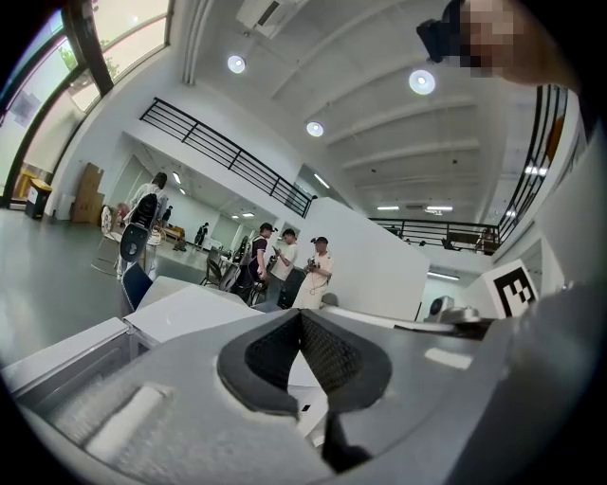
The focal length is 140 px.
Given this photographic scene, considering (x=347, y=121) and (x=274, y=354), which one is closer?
(x=274, y=354)

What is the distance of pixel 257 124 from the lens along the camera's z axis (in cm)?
373.3

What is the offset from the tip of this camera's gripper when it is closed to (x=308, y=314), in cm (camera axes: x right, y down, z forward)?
(-0.2, -0.1, -1.5)

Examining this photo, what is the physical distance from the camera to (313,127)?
3745 millimetres

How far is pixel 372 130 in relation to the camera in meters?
3.564

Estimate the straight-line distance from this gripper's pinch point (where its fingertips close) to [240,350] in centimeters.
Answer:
6.6

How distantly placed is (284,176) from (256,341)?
515.4cm

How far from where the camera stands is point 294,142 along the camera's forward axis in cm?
446.0

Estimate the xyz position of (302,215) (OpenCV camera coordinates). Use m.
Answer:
(0.047, -0.982, 5.212)

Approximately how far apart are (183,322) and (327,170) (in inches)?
238.49

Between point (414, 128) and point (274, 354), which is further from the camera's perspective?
point (414, 128)

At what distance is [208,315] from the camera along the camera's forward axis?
0.882 feet

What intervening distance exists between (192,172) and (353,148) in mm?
5288

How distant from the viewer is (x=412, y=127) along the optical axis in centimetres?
284.8

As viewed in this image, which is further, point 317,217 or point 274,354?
point 317,217

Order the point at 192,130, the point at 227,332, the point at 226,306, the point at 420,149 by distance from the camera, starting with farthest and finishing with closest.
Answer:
the point at 420,149 → the point at 192,130 → the point at 226,306 → the point at 227,332

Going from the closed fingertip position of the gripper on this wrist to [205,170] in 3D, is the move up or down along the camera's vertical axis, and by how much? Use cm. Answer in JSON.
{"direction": "up", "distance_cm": 198.5}

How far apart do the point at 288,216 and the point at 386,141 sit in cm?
414.3

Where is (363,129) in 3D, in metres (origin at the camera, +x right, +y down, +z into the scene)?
(1.973, -3.550, 3.602)

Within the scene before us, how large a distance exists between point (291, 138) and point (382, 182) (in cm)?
394.1

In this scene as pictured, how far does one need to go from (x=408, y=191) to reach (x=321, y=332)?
22.357ft

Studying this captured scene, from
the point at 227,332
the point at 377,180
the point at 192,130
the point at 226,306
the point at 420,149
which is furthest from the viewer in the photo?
the point at 377,180

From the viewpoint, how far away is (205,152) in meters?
3.090

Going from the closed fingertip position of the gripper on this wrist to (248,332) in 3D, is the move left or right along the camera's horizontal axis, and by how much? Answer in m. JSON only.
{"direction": "left", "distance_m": 0.037}

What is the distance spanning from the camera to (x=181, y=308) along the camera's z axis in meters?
0.238

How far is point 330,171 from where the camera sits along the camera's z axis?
537.8 centimetres

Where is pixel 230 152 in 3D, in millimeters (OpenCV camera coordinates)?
(-2015, -2584, 3517)
